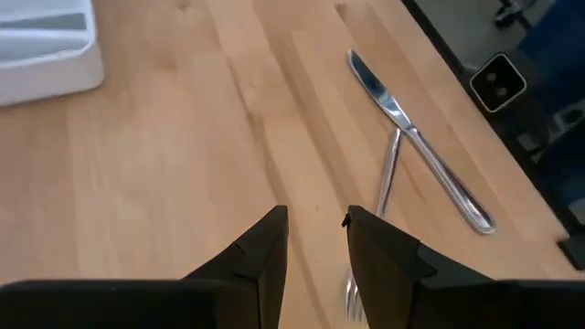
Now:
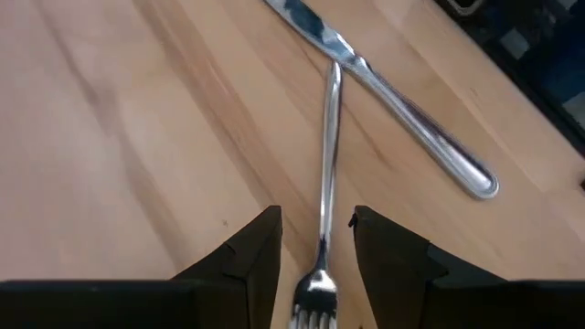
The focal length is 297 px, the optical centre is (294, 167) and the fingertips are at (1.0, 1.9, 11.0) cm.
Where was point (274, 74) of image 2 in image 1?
[359, 129]
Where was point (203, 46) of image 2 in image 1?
[319, 105]
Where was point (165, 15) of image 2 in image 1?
[299, 82]
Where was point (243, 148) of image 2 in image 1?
[336, 171]
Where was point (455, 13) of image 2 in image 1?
[484, 109]
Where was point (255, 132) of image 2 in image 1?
[343, 162]
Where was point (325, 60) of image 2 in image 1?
[392, 126]
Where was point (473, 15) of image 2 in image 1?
[495, 113]
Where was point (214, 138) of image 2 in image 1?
[319, 161]
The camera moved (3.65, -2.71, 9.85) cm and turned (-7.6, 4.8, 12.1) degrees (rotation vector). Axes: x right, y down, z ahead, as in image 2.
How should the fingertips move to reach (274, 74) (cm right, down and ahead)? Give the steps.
In image 1: (359, 129)
Lens distortion: small
Without the rotation = (359, 129) rotated by (7.6, -4.8, -12.1) degrees = (321, 79)
Disparity in x = 321 − 274 = 47 px
Pixels from centre = 321 − 294 = 27 px
Depth = (focal length × move right − pixels from centre × move ahead) / disparity = (297 × 3.65 − 27 × 9.85) / 47 = (1084.05 − 265.95) / 47 = 818.1 / 47 = 17.4 cm
Right of the camera = (x − centre x) × depth / focal length = (274 − 294) × 17.4 / 297 = -1.2 cm
Down from the camera = (y − centre y) × depth / focal length = (74 − 167) × 17.4 / 297 = -5.4 cm
From the fingertips = (right, down, depth) − fingertips = (-1.2, -5.4, 17.4) − (1.0, 1.9, 11.0) = (-2.2, -7.3, 6.4) cm
Between the fingers? no
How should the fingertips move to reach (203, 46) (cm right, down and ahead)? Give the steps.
In image 1: (319, 105)
Lens distortion: small
Without the rotation = (319, 105) rotated by (7.6, -4.8, -12.1) degrees = (276, 61)
Disparity in x = 276 − 203 = 73 px
Pixels from centre = 276 − 294 = -18 px
Depth = (focal length × move right − pixels from centre × move ahead) / disparity = (297 × 3.65 − (-18) × 9.85) / 73 = (1084.05 − (-177.3)) / 73 = 1261.35 / 73 = 17.3 cm
Right of the camera = (x − centre x) × depth / focal length = (203 − 294) × 17.3 / 297 = -5.3 cm
Down from the camera = (y − centre y) × depth / focal length = (46 − 167) × 17.3 / 297 = -7.0 cm
From the fingertips = (right, down, depth) − fingertips = (-5.3, -7.0, 17.3) − (1.0, 1.9, 11.0) = (-6.3, -8.9, 6.3) cm
Between the fingers? no
